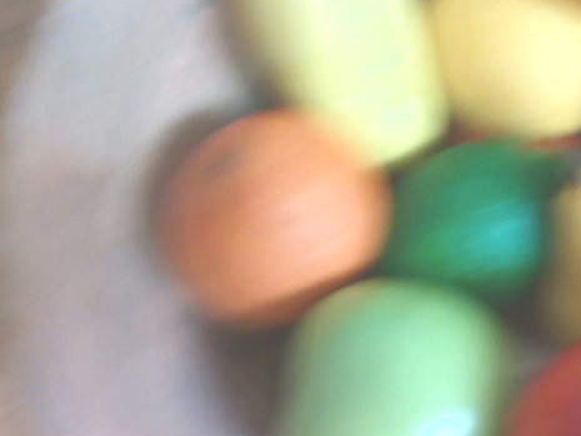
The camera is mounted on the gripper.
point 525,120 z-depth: 303 mm.
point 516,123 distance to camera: 304 mm.
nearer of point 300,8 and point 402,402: Point 402,402.
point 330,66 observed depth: 290 mm.
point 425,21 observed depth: 303 mm.
